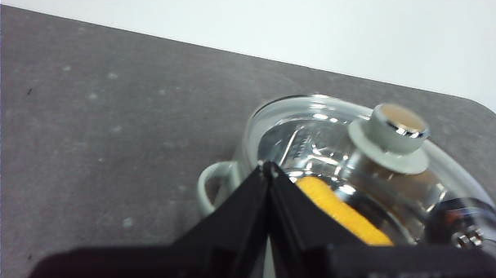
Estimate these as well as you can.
The left/right displacement of the knob at (398,129) relative to the tool tip is 0.100 m right.
The along-axis distance from the fingertips to the knob at (398,129) works out to 0.145 m.
